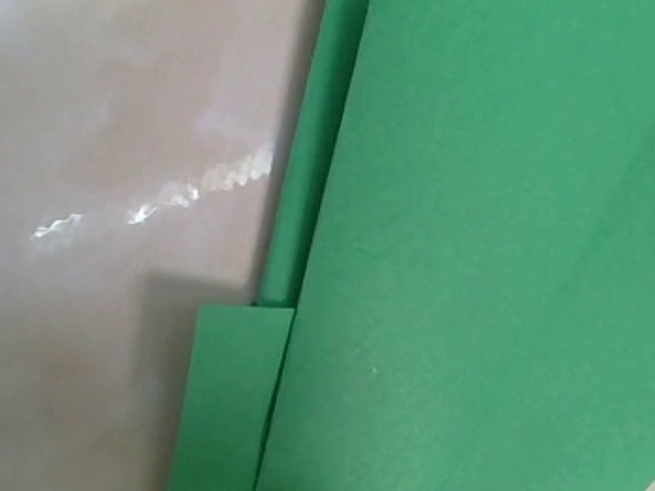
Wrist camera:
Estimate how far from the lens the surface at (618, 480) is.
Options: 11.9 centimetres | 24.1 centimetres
11.9 centimetres

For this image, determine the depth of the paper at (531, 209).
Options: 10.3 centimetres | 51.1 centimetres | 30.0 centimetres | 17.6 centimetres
10.3 centimetres

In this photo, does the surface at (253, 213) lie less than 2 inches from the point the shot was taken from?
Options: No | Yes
No

